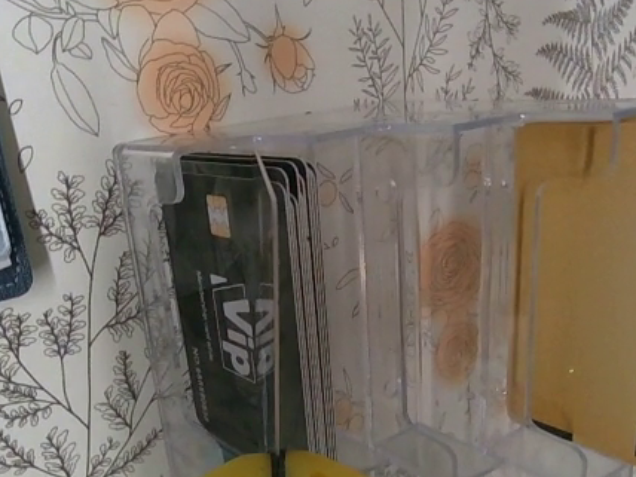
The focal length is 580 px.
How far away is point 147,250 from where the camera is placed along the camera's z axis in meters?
0.172

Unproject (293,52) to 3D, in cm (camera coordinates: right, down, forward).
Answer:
(-0.8, -6.0, 19.0)

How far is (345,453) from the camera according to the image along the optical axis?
15.9cm

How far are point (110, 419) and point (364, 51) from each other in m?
0.150

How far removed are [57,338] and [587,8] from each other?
0.266 metres

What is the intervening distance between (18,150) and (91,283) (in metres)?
0.042

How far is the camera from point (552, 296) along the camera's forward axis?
0.157 meters

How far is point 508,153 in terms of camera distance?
0.513 ft

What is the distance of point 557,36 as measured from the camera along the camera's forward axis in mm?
270

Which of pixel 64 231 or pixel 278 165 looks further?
pixel 64 231

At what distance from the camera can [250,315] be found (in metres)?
0.147

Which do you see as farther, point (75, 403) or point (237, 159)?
point (75, 403)

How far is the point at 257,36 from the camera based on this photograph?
18.1cm

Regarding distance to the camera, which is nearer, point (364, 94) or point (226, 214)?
point (226, 214)

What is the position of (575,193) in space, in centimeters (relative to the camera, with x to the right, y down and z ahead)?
(6.2, -1.1, 14.7)

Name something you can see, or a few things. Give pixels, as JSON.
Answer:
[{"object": "clear box", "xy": [443, 174]}]

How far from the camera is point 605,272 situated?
0.147m

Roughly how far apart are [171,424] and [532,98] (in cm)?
20.6
